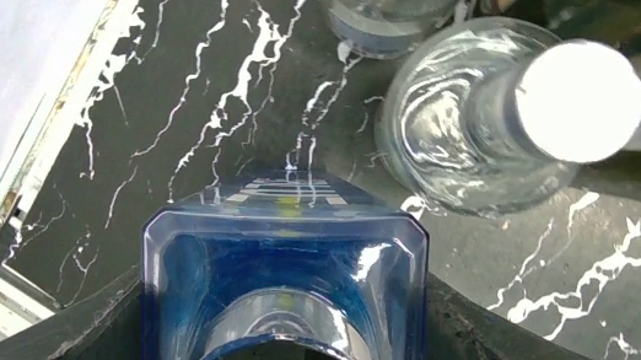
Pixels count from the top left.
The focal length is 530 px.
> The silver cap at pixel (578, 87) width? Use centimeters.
3.2 cm
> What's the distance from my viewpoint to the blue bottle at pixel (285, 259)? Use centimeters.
11.0 cm
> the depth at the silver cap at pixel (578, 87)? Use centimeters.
14.0 cm
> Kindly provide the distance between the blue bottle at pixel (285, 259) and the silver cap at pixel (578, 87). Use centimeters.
9.4 cm
